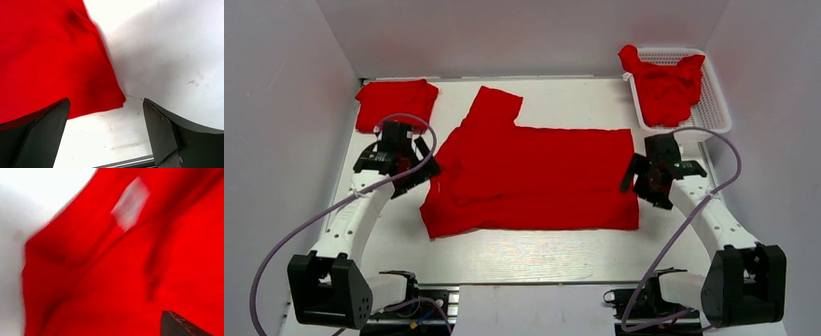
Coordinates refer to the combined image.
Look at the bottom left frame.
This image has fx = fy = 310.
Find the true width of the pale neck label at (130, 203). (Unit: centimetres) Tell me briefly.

Width-wise, the pale neck label at (130, 203) comes in at 1.9cm.

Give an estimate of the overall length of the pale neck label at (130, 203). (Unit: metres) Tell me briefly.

The estimated length of the pale neck label at (130, 203) is 0.034m.

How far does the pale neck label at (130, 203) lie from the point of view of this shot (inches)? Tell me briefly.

The camera is separated from the pale neck label at (130, 203) by 9.0in.

